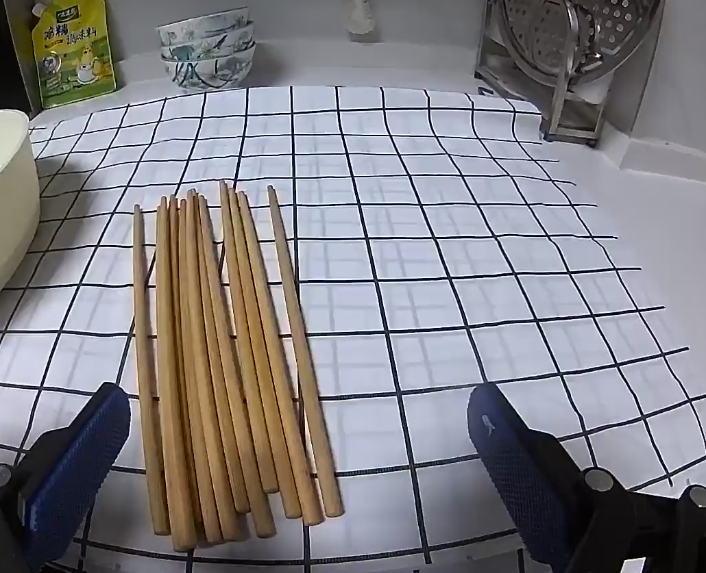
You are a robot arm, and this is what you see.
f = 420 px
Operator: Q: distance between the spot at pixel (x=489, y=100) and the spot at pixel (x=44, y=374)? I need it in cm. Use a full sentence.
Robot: The straight-line distance between the spot at pixel (x=489, y=100) and the spot at pixel (x=44, y=374) is 46.2 cm.
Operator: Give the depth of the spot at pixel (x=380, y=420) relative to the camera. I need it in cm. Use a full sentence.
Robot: The spot at pixel (x=380, y=420) sits 18.9 cm from the camera.
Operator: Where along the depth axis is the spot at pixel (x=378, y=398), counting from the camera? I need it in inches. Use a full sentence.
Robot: Measured from the camera, the spot at pixel (x=378, y=398) is 7.8 in away.
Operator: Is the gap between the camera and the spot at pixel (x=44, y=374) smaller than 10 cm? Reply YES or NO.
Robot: NO
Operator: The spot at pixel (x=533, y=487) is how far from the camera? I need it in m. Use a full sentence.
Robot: The spot at pixel (x=533, y=487) lies at roughly 0.074 m from the camera.
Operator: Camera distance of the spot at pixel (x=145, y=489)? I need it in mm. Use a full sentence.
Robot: The range from the camera to the spot at pixel (x=145, y=489) is 152 mm.
